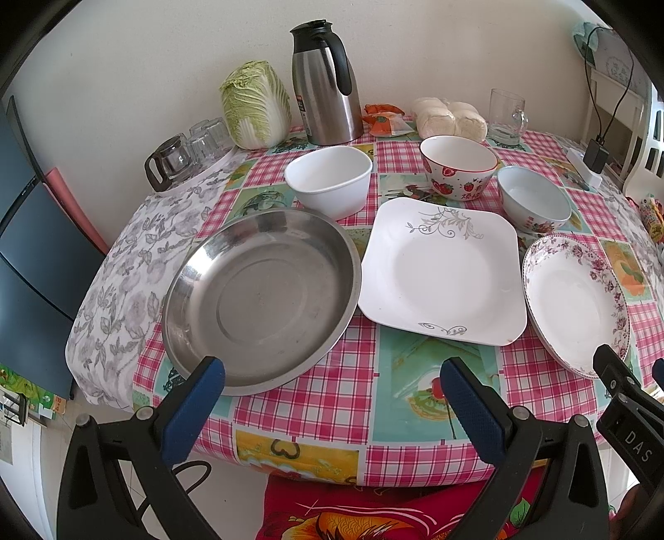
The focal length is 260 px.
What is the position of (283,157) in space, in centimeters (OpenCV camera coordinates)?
(-9.9, -26.5, 47.4)

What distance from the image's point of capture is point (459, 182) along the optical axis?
0.902 feet

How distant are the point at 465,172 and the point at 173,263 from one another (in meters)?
0.440

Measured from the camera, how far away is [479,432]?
0.220ft

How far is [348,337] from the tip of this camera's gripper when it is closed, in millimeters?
108

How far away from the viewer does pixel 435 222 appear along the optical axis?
28.0 cm

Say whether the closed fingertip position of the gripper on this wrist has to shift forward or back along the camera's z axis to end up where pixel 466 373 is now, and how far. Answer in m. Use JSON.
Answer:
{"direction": "back", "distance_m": 0.043}

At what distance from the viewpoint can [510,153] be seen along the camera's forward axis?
1.206ft

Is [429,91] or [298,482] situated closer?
[298,482]

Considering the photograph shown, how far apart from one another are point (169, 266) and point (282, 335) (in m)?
0.252

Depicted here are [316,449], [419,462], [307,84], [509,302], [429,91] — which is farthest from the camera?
[429,91]

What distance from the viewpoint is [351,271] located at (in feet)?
0.797

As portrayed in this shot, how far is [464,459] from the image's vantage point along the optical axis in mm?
150

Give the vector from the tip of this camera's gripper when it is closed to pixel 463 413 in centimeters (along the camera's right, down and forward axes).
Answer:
(5.2, 1.5, -5.0)

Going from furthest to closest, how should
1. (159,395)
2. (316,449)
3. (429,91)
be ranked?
(429,91)
(159,395)
(316,449)

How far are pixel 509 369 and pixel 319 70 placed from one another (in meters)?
0.533

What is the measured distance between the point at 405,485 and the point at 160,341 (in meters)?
0.320

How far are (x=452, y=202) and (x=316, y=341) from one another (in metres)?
0.263

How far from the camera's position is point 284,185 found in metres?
0.407

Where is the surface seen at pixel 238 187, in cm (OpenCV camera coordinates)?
(-17.4, -18.5, 43.4)

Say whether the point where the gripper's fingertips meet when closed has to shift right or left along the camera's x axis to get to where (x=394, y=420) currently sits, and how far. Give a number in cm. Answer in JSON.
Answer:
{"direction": "right", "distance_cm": 5.1}

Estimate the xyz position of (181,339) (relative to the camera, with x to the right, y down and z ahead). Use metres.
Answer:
(-0.170, 0.062, 0.248)

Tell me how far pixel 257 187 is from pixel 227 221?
9.1cm

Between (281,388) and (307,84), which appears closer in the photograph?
(281,388)

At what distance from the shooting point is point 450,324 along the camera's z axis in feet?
0.698

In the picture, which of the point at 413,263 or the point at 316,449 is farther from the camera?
the point at 413,263

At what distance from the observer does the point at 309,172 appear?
346 mm
